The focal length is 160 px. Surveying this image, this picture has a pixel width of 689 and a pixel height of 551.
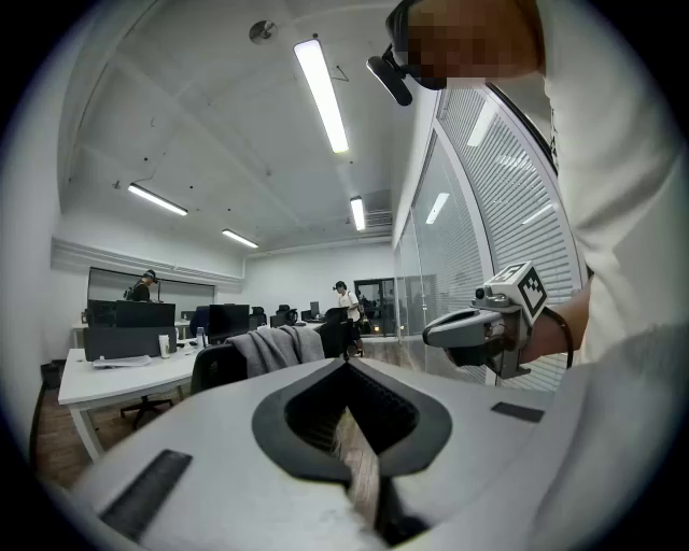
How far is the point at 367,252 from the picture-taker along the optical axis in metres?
4.85

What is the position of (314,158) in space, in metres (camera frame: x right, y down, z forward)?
(-0.574, -2.113, 2.545)

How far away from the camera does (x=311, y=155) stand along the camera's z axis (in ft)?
8.10

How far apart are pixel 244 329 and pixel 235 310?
0.32 m

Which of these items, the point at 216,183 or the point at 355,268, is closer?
the point at 216,183

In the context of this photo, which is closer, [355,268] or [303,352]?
[303,352]

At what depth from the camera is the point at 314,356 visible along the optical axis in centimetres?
32.5

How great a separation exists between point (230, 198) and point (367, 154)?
311.0 cm

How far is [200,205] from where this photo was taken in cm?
292.1

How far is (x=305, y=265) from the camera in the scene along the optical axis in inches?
200.53

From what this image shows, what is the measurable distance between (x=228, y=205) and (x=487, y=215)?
4.63 meters

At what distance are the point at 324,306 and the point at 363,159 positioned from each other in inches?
154.44

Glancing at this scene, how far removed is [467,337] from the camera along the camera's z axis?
15.9cm

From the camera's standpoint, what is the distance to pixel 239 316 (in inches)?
72.25

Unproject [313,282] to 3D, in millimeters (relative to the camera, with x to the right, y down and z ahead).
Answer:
(-1019, 227, 4977)

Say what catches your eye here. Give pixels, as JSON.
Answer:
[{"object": "chair", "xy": [219, 365]}, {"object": "desk", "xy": [113, 377]}]

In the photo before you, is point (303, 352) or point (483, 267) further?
point (483, 267)

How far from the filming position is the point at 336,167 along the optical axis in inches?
111.69
